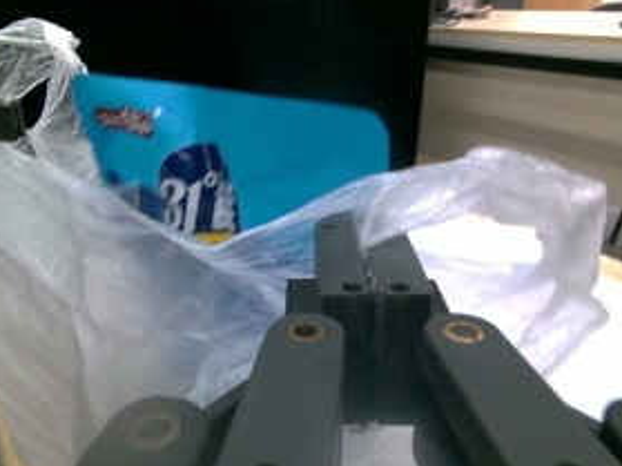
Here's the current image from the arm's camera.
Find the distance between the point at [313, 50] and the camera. about 1.27 meters
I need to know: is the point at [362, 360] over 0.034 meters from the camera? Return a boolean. true
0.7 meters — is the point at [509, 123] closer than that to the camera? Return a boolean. false
